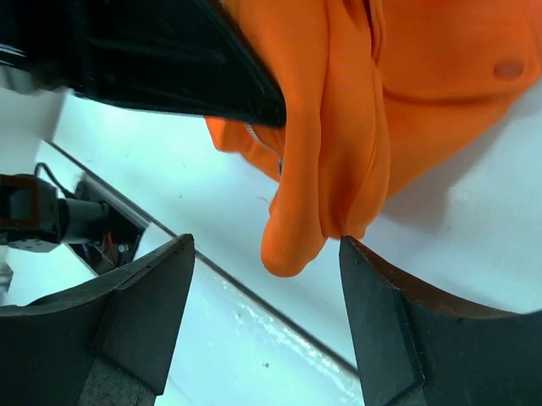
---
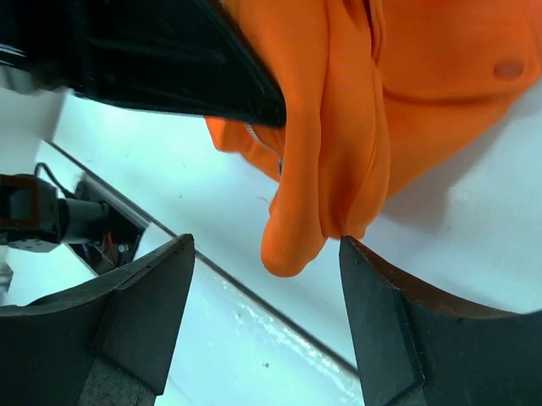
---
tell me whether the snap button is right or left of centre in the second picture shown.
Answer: right
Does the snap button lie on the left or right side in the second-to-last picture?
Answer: right
